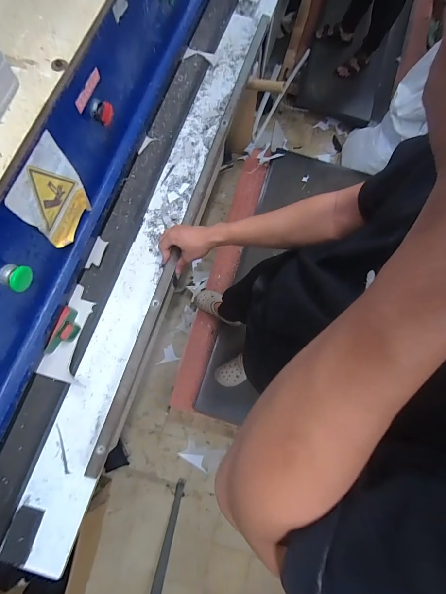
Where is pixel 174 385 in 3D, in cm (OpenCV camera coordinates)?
(-25.1, 45.6, 145.1)

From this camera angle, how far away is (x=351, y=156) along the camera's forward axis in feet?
5.589

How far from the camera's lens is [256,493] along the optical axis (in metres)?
0.171

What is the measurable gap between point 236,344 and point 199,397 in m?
0.346

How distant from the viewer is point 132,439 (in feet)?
4.947

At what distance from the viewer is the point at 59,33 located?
17.71 inches

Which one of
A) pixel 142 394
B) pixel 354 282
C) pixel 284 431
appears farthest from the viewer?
pixel 142 394

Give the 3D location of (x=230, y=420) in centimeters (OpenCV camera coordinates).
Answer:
(3.5, 60.8, 139.4)

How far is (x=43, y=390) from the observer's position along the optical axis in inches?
21.91

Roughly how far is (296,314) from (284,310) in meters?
0.033

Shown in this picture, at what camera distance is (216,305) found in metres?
1.445

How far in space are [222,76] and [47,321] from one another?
2.592 feet

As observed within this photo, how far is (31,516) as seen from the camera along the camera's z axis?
529 millimetres

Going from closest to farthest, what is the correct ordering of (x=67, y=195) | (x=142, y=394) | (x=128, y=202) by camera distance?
(x=67, y=195)
(x=128, y=202)
(x=142, y=394)

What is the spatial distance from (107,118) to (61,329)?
40.3 cm

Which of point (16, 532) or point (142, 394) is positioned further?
point (142, 394)

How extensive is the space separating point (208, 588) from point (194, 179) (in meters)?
1.908

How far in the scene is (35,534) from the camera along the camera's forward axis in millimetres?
524

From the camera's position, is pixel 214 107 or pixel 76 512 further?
pixel 214 107

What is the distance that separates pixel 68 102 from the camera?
438mm

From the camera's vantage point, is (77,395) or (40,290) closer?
(40,290)

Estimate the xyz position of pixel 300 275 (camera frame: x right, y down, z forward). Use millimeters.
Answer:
(120, -33, 437)

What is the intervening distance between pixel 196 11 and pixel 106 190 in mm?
581
